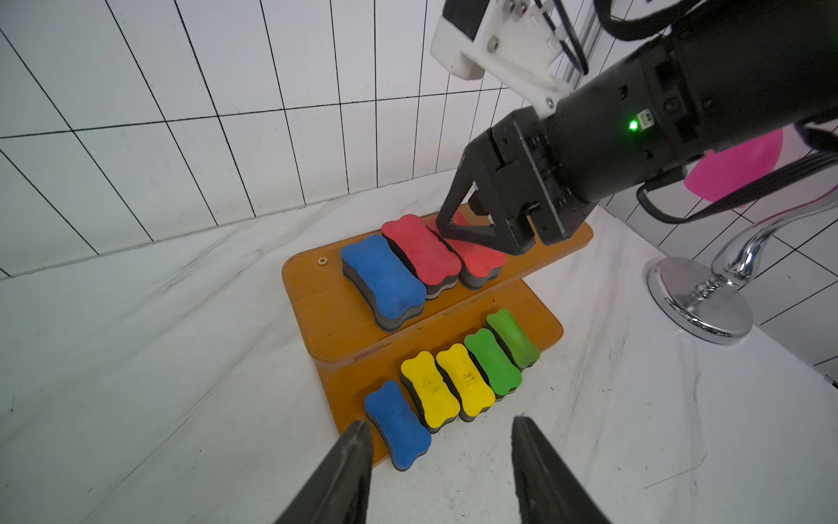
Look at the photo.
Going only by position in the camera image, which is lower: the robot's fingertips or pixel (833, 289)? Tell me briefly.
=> The robot's fingertips are lower in the camera image.
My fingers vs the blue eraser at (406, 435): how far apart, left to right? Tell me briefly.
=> My estimate is 2.5 cm left.
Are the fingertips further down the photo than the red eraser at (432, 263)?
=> Yes.
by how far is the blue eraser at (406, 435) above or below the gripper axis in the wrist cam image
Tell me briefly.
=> Should be 16.2 cm down.
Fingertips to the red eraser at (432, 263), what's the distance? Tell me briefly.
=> approx 13.8 cm
